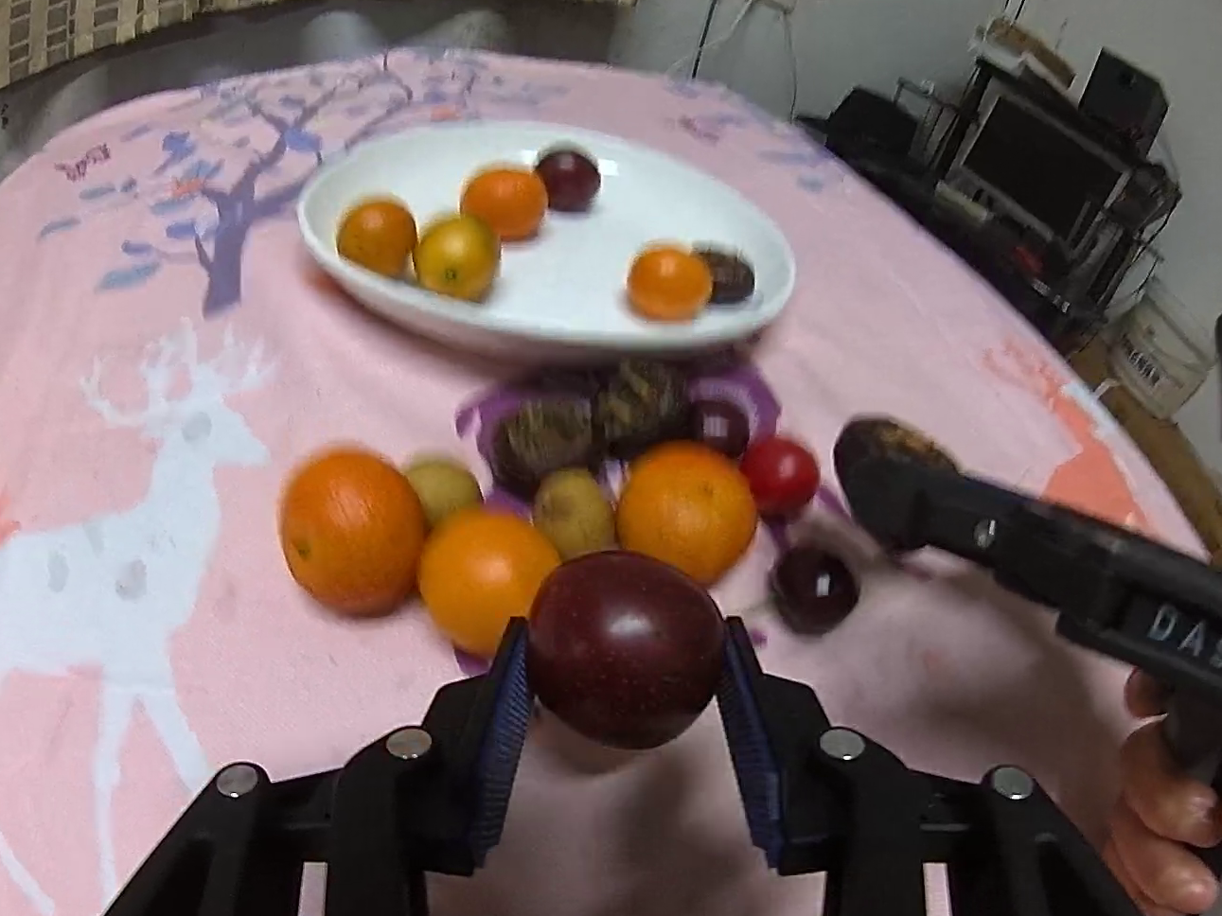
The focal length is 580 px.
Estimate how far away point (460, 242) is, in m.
0.211
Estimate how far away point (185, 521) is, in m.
0.150
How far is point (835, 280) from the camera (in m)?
0.347
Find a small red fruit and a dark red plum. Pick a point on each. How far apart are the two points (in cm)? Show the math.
Small red fruit: at (781, 475), depth: about 19.4 cm
Dark red plum: at (628, 650), depth: about 9.6 cm
Difference across the image: about 6.2 cm
Depth difference = 19.4 - 9.6 = 9.8 cm
Straight-line distance = sqrt(difference across the image^2 + depth difference^2) = sqrt(6.2^2 + 9.8^2) = 11.6 cm
